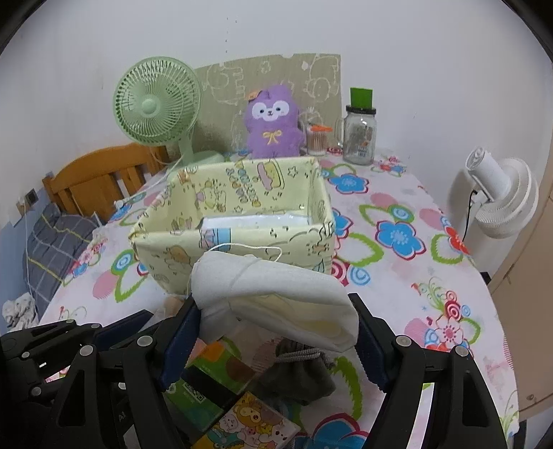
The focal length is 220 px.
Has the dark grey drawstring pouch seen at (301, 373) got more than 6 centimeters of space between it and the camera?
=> yes
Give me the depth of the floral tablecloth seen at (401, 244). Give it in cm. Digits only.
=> 27.5
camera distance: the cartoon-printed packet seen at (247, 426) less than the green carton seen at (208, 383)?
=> yes
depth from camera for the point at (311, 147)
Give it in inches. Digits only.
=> 21.6
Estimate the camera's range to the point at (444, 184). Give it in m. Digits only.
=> 0.614
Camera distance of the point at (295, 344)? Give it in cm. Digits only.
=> 15.3
